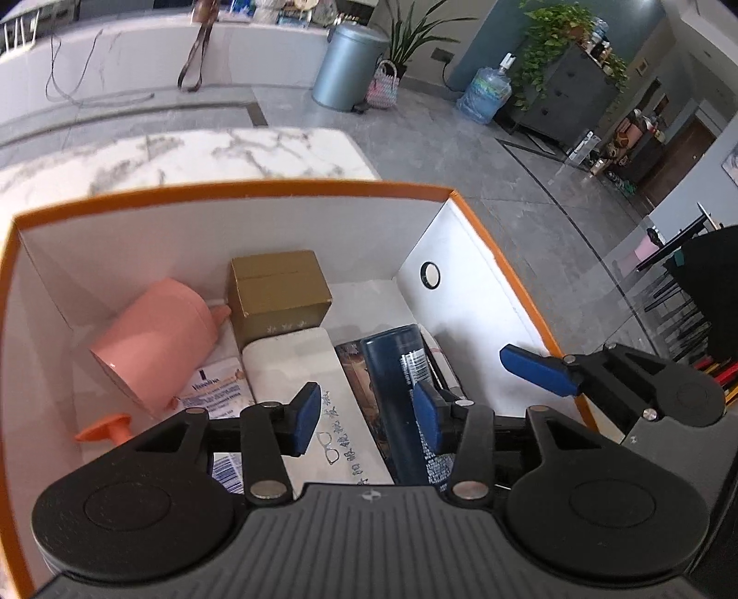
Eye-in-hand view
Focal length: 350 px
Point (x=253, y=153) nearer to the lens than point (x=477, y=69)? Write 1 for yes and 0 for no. 1
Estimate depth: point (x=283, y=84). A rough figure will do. 133 centimeters.
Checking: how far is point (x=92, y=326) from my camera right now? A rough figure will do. 19 centimeters.
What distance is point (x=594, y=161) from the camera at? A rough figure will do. 284 centimeters.
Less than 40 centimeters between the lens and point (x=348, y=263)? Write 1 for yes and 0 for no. 1
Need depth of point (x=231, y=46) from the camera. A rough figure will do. 104 centimeters.
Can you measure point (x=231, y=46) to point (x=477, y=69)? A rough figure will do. 166 centimeters.
